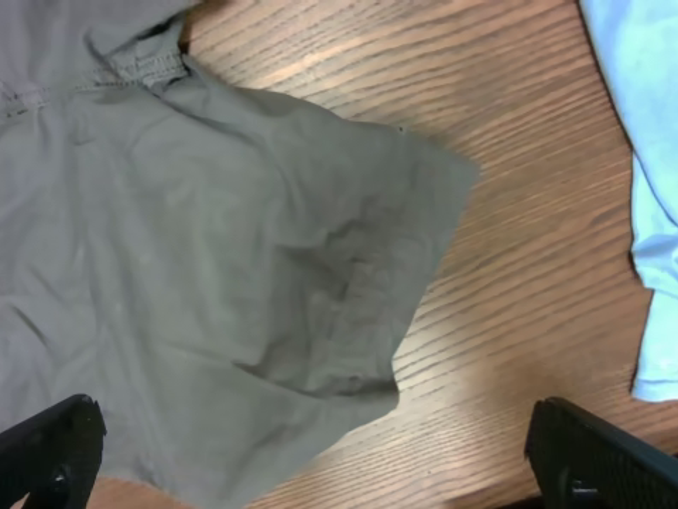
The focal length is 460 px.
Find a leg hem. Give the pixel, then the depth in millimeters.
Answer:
[424,258], 320 millimeters

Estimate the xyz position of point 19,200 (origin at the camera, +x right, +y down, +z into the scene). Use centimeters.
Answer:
(-22.2, -3.8, 30.5)

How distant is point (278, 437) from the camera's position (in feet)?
1.158

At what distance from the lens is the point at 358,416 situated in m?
0.350

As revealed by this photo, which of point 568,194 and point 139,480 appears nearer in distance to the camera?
point 568,194

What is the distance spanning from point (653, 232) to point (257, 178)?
0.266m

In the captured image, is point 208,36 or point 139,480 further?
point 139,480

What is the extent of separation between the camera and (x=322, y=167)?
0.303m

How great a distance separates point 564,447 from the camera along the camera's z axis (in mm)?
85

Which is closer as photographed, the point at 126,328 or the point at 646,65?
the point at 646,65

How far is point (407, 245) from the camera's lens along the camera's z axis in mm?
318

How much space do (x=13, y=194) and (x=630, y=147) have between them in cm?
41.5

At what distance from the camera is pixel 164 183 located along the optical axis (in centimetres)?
30.4

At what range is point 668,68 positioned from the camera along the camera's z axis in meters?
0.278

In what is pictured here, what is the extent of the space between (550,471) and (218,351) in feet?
0.915

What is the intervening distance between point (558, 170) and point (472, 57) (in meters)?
0.093

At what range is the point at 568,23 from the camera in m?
0.285

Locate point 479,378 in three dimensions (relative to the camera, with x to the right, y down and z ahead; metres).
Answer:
(0.103, 0.091, 0.344)
